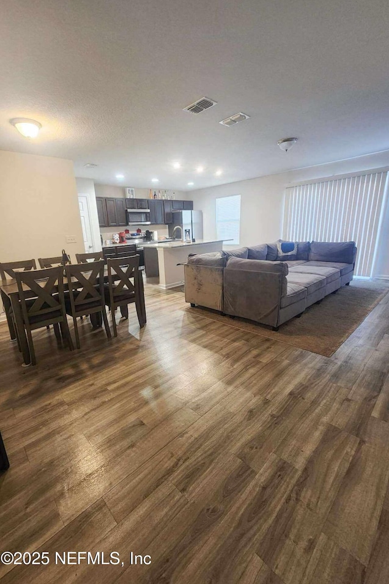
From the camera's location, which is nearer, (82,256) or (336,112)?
(336,112)

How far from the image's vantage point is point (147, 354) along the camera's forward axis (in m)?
2.62

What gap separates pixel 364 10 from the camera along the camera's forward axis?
1.49 metres

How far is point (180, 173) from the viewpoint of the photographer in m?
5.86

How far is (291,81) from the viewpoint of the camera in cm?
220

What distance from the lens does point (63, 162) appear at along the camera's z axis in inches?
167

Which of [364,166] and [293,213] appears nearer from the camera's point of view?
[364,166]

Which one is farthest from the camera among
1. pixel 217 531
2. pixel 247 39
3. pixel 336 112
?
pixel 336 112

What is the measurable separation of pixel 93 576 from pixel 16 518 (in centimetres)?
51

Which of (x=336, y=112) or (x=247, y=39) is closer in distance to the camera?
(x=247, y=39)

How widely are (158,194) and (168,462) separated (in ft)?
25.7

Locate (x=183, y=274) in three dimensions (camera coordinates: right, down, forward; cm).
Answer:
(-28, -42, 582)

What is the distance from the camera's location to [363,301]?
4004 mm

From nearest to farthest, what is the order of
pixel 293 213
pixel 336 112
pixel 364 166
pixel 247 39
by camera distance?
pixel 247 39 < pixel 336 112 < pixel 364 166 < pixel 293 213

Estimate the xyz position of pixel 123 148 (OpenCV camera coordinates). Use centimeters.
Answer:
(-117, -235, 388)

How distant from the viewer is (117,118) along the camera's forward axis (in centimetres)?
280

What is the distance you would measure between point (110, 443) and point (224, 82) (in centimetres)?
309

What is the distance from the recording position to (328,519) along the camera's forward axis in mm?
1095

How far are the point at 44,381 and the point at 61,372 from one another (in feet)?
0.53

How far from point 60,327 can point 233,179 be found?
6097mm

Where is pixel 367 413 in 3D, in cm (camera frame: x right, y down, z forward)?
(125, 88, 170)

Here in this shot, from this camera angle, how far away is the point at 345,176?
525cm

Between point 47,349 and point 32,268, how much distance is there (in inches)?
53.7
